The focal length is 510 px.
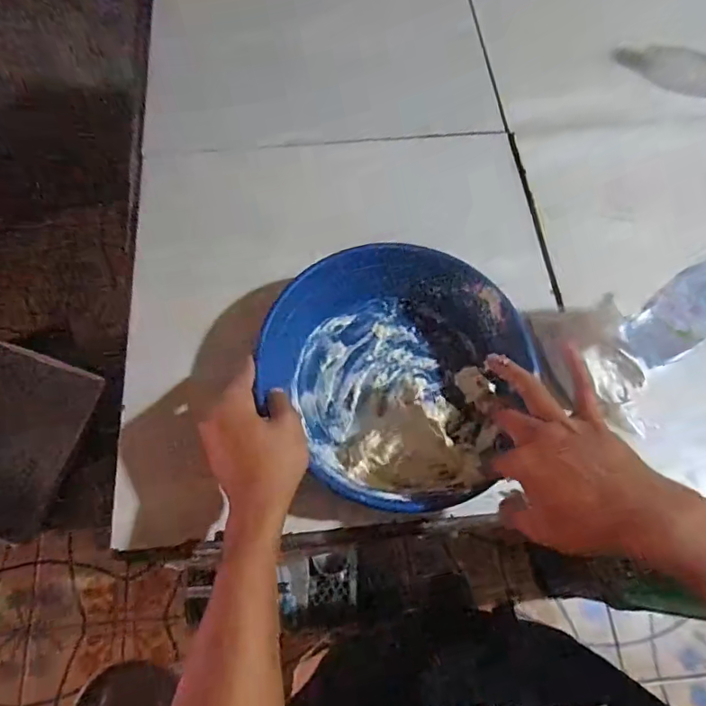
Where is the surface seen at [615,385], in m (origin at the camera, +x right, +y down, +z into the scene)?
(0.267, 0.033, 0.514)

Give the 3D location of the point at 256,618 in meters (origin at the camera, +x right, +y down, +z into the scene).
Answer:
(-0.071, 0.193, 0.369)

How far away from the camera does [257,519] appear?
39.8cm

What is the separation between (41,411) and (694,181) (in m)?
1.583

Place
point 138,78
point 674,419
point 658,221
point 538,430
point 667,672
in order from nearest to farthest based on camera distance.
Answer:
point 538,430 → point 674,419 → point 138,78 → point 658,221 → point 667,672

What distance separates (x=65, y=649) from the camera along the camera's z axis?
1.321 meters

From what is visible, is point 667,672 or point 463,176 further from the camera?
point 667,672

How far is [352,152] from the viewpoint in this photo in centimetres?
79.8

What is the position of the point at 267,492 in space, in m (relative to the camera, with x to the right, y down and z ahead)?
(-0.069, 0.112, 0.409)

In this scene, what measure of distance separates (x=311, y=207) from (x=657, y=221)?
1.842 ft

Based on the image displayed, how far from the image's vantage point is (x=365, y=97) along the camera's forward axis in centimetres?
78.3

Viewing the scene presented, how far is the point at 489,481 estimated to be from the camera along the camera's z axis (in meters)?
0.434

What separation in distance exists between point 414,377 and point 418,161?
39.1 cm

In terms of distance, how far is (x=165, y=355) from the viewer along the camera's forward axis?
740 millimetres

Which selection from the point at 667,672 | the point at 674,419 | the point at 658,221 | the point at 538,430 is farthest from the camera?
the point at 667,672

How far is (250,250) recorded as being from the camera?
2.631ft

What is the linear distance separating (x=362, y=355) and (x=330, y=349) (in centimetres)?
3.6

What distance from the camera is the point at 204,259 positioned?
2.551 ft

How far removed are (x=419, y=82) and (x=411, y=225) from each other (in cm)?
21.1

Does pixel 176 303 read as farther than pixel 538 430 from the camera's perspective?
Yes

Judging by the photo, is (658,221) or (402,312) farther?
(658,221)

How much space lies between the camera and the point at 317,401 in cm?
53.9

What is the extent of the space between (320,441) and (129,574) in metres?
1.156
